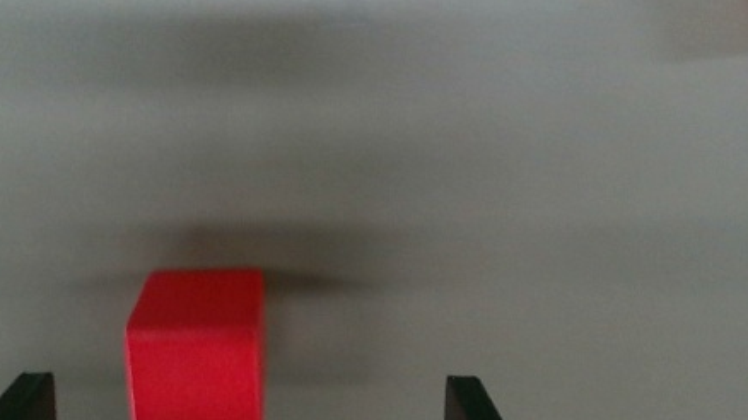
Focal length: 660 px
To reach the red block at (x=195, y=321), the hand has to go left.
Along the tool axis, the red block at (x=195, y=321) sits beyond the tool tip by 8.1 cm.
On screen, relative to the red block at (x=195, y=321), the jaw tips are lower.
